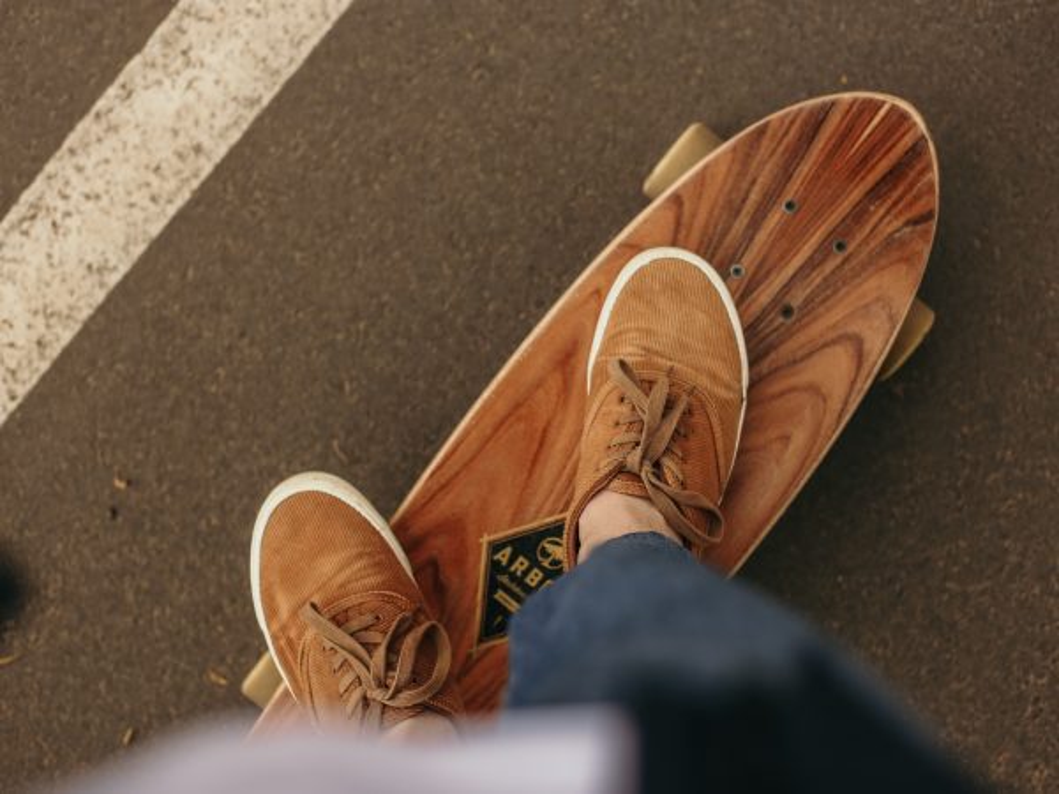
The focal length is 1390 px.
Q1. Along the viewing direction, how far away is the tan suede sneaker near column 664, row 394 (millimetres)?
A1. It's 896 millimetres away.

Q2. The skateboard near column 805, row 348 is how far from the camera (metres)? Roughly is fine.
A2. The skateboard near column 805, row 348 sits about 0.91 metres away.

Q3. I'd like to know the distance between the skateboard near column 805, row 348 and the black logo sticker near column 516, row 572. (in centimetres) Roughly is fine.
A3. The distance is about 24 centimetres.

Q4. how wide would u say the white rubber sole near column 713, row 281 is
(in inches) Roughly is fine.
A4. roughly 4 inches

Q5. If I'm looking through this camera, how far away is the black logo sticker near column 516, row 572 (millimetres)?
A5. Depth: 917 millimetres.

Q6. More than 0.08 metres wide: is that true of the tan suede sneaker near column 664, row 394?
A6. Yes.

